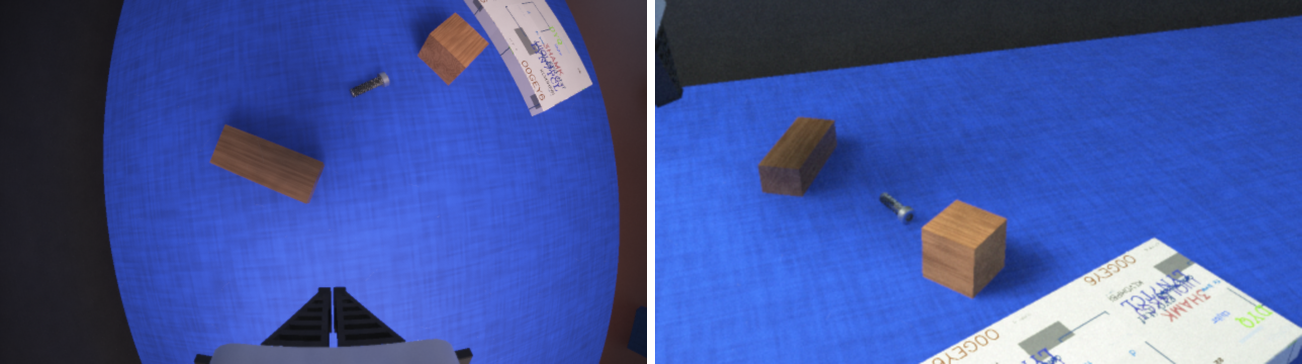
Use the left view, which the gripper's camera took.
the point at <521, 103> distance to camera (centimetres):
26
camera-to-bolt at pixel <371, 84> distance (centimetres):
26
3D dist the block at pixel <267, 164> to the box at pixel <533, 50> (centimetres):
33
